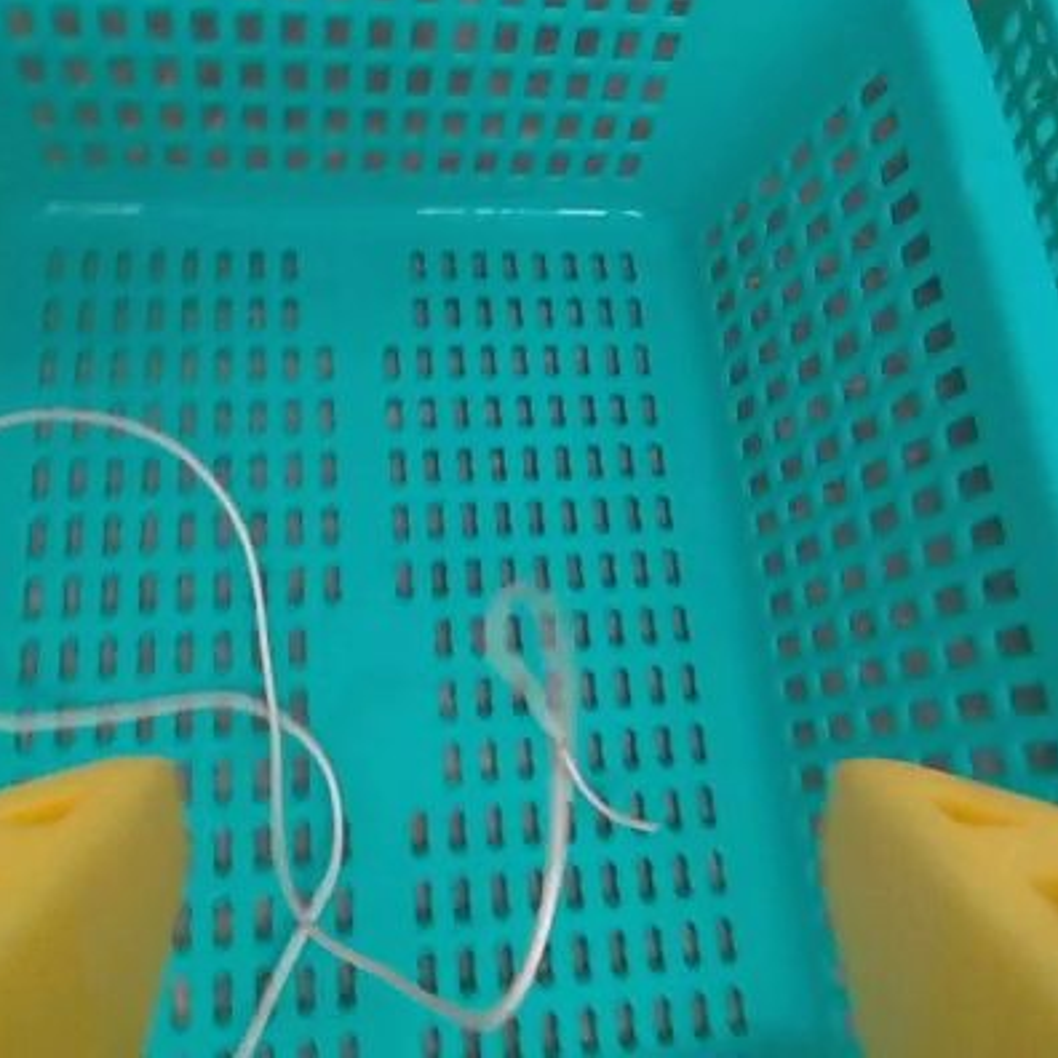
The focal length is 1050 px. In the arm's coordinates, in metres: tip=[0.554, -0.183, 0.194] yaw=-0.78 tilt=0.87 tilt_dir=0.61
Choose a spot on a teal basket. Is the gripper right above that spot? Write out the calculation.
Teal basket: pixel (530, 188)
Where the gripper would land: (363, 844)
Error right in the picture ≈ 0.041 m
Error up in the picture ≈ 0.178 m
Picture right, in the arm's axes = (cos(yaw), sin(yaw)) = (cos(-0.78), sin(-0.78)) = (0.711, -0.703)
Picture up, in the arm's axes = (-sin(yaw), cos(yaw)) = (0.703, 0.711)
Move = error right × picture right + error up × picture up = 0.041 × (0.711, -0.703) + 0.178 × (0.703, 0.711) = (0.154, 0.098) m
Goal = tip + move = (0.554, -0.183) + (0.154, 0.098) = (0.708, -0.085) m
Distance to move = √(0.154² + 0.098²) = 0.183 m
Lined up (within 0.02 m)? 0.183 ≥ 0.02, so no
